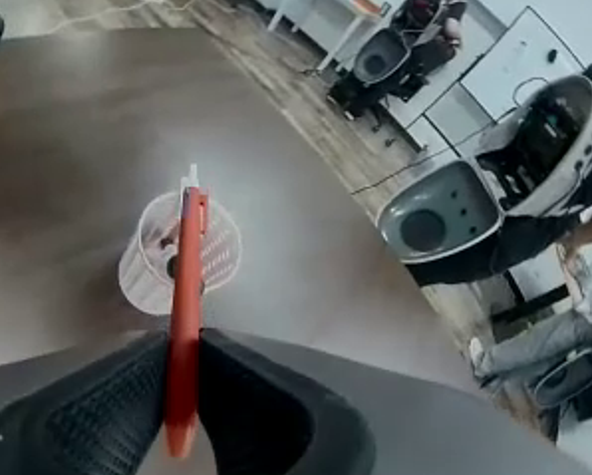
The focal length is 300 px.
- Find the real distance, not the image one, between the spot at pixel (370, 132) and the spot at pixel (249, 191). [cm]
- Roughly 265.8 cm.
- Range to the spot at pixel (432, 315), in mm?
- Maybe 583 mm.
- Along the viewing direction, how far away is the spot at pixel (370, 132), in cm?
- Looks like 280.5 cm.
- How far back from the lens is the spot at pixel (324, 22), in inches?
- Approximately 115.7 in.
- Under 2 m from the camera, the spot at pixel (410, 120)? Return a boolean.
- false
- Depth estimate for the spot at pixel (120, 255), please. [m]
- I'd say 0.272 m.
